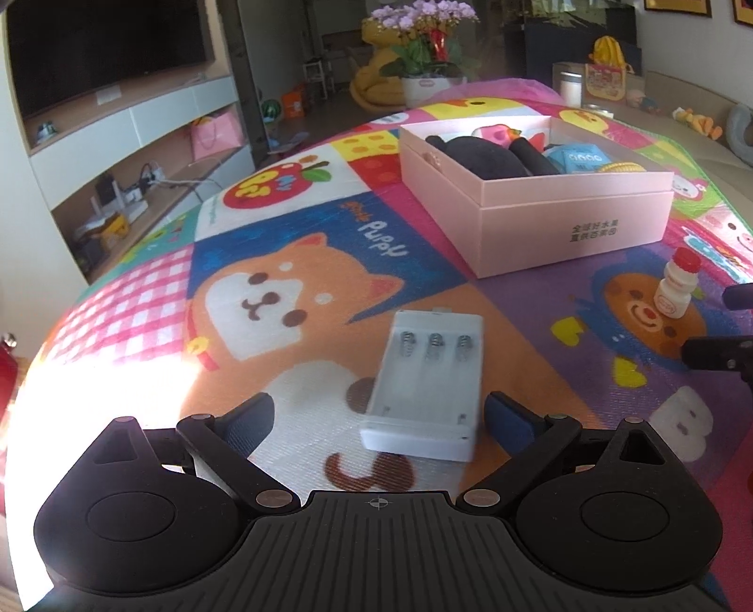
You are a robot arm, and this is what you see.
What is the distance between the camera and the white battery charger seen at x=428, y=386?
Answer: 0.157 m.
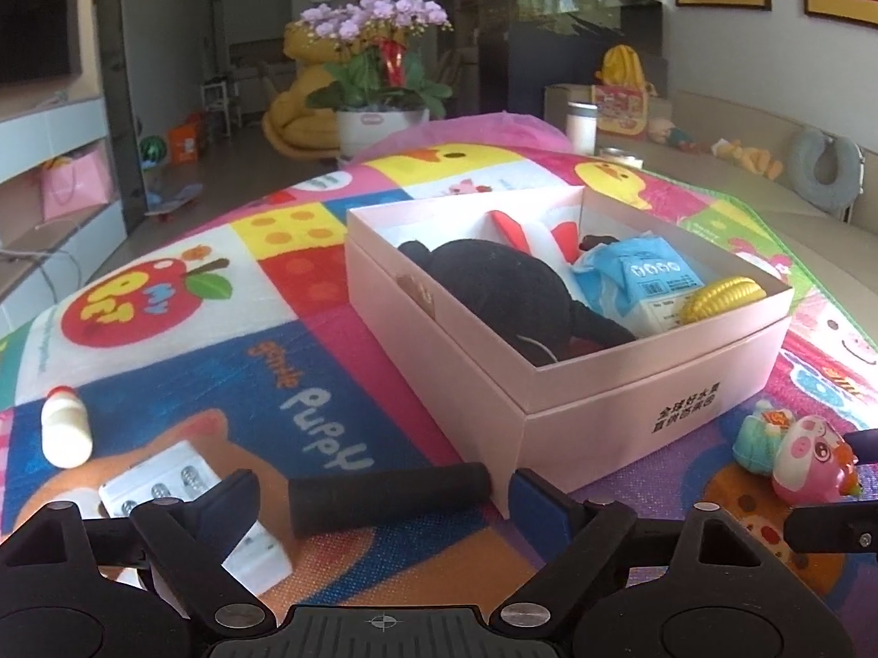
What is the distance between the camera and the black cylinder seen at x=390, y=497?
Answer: 0.169 m.
